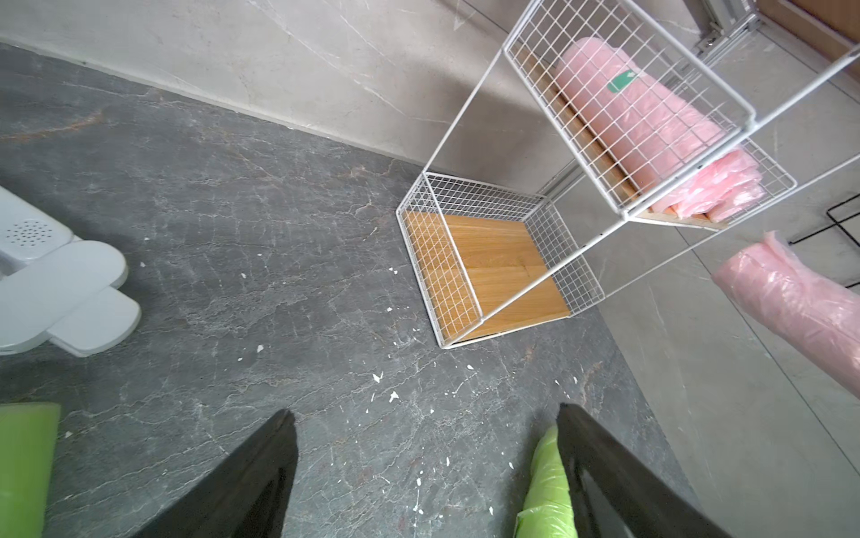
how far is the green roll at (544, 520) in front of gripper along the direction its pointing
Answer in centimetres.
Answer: 8.4 cm
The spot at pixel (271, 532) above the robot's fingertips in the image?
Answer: no
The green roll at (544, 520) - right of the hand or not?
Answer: yes
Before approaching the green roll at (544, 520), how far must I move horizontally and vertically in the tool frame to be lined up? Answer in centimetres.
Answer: 10.7 cm to the right / 24.2 cm down
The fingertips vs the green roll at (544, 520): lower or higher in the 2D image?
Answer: higher
